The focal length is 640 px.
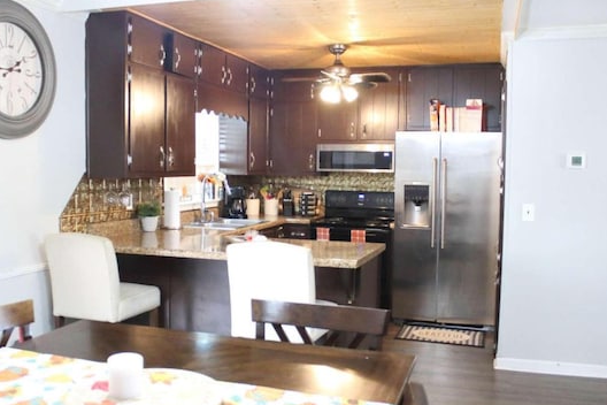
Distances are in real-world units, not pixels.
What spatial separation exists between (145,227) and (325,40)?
6.34 ft

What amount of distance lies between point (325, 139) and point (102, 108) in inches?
106

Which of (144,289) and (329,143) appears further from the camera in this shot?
(329,143)

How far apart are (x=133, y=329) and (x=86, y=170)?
6.95ft

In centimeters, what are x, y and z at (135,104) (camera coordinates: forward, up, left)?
(403, 62, 107)

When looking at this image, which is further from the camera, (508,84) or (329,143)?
(329,143)

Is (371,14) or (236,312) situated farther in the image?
(371,14)

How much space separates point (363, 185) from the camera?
6462 millimetres

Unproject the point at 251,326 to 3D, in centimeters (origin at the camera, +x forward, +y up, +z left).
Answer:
(324, -63, 27)

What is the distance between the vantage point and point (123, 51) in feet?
13.0

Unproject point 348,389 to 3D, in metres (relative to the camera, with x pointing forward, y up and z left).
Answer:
(1.68, -0.49, -0.12)

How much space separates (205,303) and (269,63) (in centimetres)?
278

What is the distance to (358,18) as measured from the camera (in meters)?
4.11

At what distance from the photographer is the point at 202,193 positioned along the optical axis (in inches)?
220

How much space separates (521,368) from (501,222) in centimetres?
98

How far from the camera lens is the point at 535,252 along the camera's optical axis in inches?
167

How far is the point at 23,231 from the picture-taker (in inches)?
142

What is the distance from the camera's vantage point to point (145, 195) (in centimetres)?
486

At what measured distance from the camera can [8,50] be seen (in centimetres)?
342

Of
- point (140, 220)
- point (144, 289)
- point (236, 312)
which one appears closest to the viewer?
point (236, 312)

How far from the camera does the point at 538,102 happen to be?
4199mm

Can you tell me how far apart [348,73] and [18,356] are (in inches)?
149

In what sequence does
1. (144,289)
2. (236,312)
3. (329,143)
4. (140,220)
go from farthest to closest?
1. (329,143)
2. (140,220)
3. (144,289)
4. (236,312)
